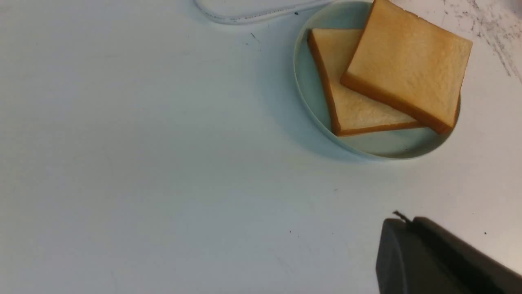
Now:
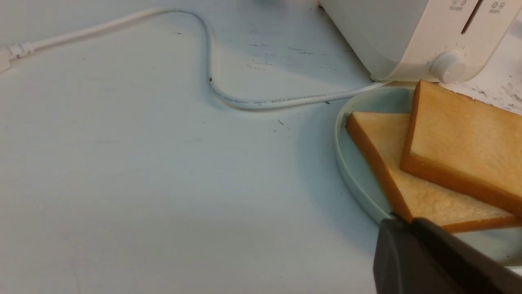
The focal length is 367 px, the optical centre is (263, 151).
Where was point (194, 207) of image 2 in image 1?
[182, 111]
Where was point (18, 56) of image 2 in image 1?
out of view
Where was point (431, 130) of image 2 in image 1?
[370, 51]
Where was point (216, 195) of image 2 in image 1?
[198, 102]
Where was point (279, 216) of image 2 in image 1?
[244, 118]
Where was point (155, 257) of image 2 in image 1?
[157, 147]
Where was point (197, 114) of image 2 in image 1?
[183, 29]
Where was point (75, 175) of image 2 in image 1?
[95, 88]
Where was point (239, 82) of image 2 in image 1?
out of view
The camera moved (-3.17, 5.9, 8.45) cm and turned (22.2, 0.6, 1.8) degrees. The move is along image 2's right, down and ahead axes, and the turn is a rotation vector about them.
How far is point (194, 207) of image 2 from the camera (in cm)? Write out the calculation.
In image 1: (182, 111)
Lens distortion: small
Without the rotation = (182, 111) rotated by (-22.2, -0.6, -1.8) degrees = (176, 259)
Shift in y = 259 - 207 = 52 px
Pixels from centre = 259 - 151 = 108 px
Depth = (focal length * move down - pixels from centre * move ahead) / shift = (367 * 5.9 - 108 * 8.45) / 52 = (2165.3 - 912.6) / 52 = 1252.7 / 52 = 24.1 cm
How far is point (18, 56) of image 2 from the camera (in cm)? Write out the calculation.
In image 1: out of view, so can't triangulate
Depth: about 29.2 cm
